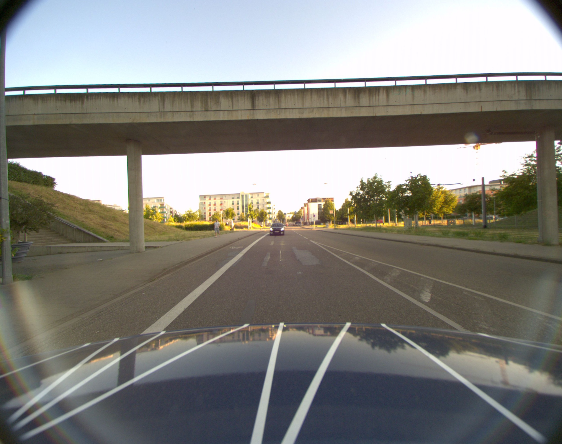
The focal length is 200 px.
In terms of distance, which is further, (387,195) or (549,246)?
(387,195)

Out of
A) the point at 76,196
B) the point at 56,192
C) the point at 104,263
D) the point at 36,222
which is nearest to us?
the point at 104,263

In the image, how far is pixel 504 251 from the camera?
907cm

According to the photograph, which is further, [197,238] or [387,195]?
[387,195]

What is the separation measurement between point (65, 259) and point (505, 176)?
40.6 m

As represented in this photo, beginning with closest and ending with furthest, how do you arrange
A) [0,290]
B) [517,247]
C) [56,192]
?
1. [0,290]
2. [517,247]
3. [56,192]

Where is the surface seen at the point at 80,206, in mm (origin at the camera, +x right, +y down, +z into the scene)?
(-20018, -1776, 19585)

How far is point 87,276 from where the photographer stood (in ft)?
19.9

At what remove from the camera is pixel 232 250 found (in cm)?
1158

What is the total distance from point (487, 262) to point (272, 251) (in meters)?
8.91

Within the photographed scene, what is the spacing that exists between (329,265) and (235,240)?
10241mm

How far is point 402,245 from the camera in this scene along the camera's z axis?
13025mm

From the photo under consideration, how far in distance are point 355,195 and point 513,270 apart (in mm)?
22620

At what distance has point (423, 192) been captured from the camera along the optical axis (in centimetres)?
1915

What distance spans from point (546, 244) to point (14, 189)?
115 ft

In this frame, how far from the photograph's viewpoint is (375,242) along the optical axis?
14786 millimetres

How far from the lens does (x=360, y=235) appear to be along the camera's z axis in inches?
814

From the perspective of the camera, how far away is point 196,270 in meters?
6.90

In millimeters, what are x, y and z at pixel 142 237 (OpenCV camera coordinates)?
(-7015, 654, 9933)

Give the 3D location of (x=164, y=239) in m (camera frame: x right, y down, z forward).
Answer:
(-10.41, 1.35, 17.53)

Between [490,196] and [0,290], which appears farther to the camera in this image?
[490,196]

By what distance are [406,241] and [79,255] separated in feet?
66.6

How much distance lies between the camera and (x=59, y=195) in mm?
19399
